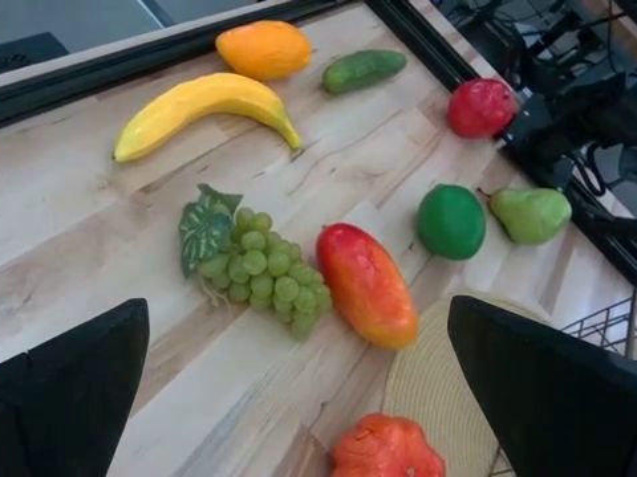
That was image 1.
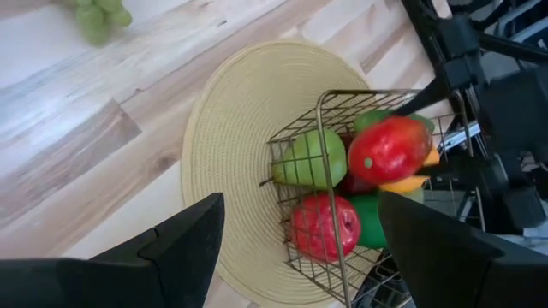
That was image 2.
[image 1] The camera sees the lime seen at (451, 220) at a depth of 44 centimeters.
